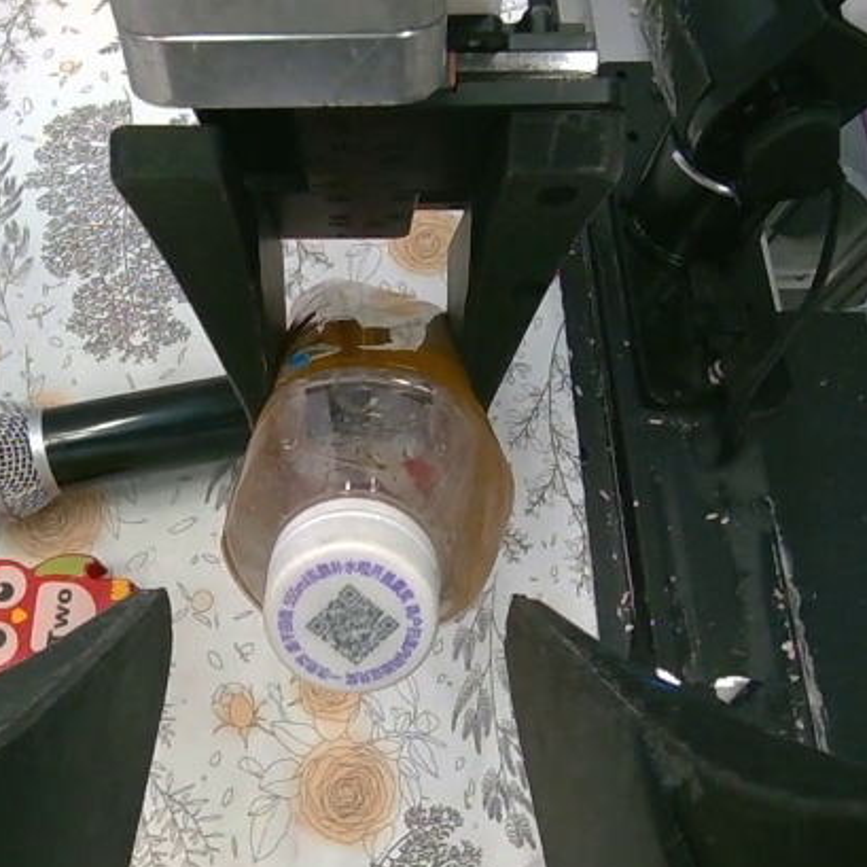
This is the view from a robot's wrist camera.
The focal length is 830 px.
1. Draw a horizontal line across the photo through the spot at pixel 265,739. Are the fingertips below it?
no
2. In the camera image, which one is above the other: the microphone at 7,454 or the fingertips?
the microphone at 7,454
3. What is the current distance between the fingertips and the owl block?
approximately 0.225 m
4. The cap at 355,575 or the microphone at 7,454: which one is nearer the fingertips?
the cap
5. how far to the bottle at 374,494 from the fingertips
approximately 0.023 m
